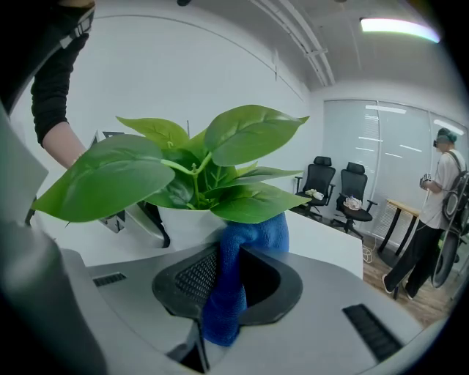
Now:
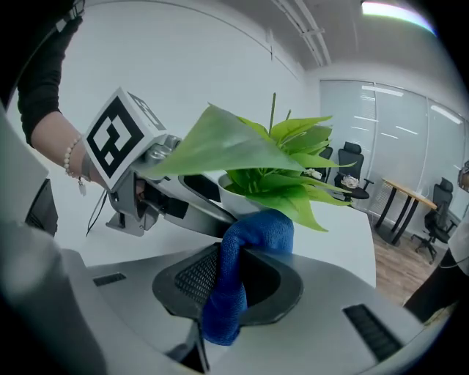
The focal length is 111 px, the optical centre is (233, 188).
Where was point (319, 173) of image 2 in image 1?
[321, 194]
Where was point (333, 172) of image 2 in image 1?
[335, 193]
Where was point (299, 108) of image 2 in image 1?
[302, 128]
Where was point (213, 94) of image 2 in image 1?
[215, 111]
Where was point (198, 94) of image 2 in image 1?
[200, 109]
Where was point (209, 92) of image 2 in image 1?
[212, 108]
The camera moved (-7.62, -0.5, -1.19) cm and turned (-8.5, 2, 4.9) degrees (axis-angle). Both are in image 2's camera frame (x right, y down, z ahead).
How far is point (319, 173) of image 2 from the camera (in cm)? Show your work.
Match in image 1: (321, 194)
Lens distortion: too large to triangulate
Depth ~ 165.7 cm
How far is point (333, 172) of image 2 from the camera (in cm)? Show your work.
Match in image 1: (335, 193)
Lens distortion: too large to triangulate
Depth ~ 164.3 cm
